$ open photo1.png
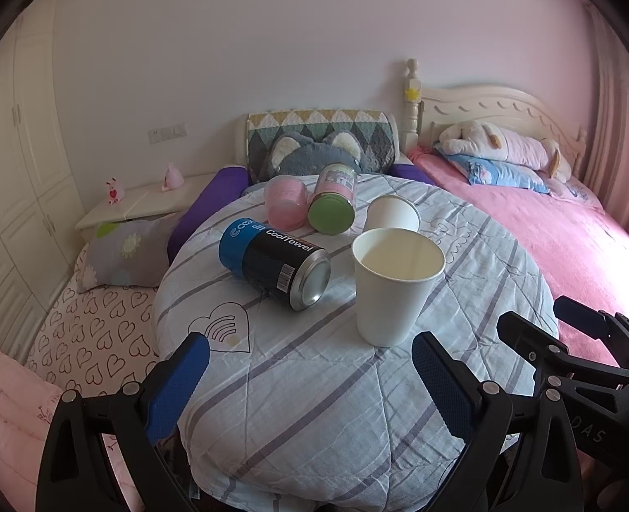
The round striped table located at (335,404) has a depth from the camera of 171 millimeters.
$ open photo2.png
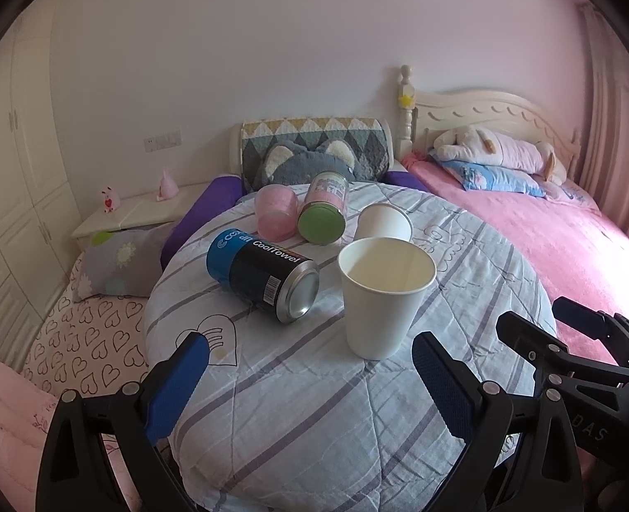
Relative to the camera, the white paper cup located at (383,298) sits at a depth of 153 millimeters.
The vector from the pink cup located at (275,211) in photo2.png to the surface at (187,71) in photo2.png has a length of 1220 millimeters.
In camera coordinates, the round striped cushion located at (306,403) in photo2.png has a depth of 172 millimeters.
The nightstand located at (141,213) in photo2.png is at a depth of 1078 millimeters.
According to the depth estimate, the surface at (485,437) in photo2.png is 43 millimeters from the camera.
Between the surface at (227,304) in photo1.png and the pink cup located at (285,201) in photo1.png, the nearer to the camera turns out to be the surface at (227,304) in photo1.png.
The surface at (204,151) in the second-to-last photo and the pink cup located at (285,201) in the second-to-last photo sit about 1150 millimeters from each other.
